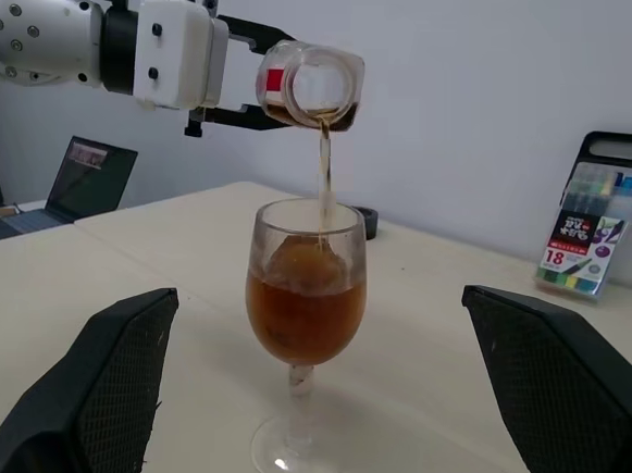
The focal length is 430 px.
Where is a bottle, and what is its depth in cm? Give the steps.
Pixel: (309, 84)
Edge pixels: (257, 76), (359, 96)
Apparent size = √((359 - 257)² + (96 - 76)²) = 104 px
Physical size ≈ 5.9 cm
Distance from the camera = focal length · physical size / apparent size = 430 · 5.9 / 104 = 24.4 cm
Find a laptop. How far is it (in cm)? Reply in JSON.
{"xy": [91, 179], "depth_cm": 95.6}
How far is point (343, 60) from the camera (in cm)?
22.3
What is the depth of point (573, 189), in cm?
50.4
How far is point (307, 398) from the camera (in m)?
0.264
